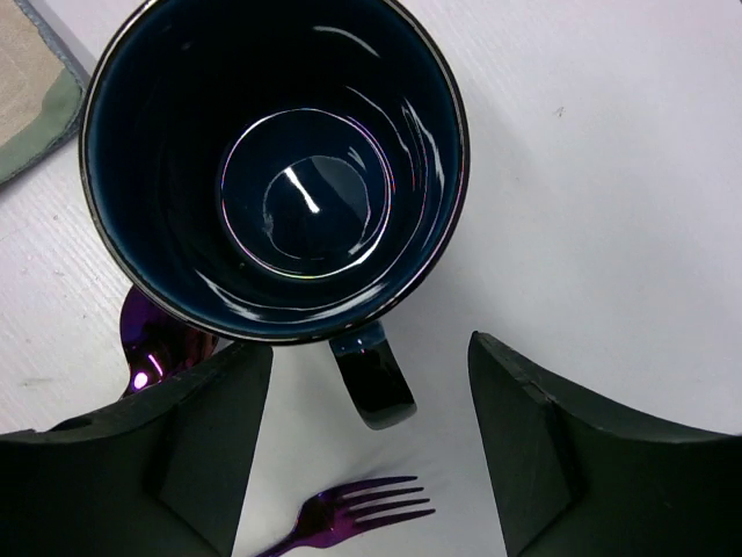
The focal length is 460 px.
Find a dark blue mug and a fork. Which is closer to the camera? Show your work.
Dark blue mug: pixel (274, 147), depth ~ 17.2 cm
Fork: pixel (339, 513), depth ~ 19.6 cm
Compare the depths: 17.2 < 19.6
Answer: dark blue mug
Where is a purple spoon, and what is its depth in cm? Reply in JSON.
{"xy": [160, 345], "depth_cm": 16.7}
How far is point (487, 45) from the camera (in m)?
0.188
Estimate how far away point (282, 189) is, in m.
0.178
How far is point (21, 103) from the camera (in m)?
0.175
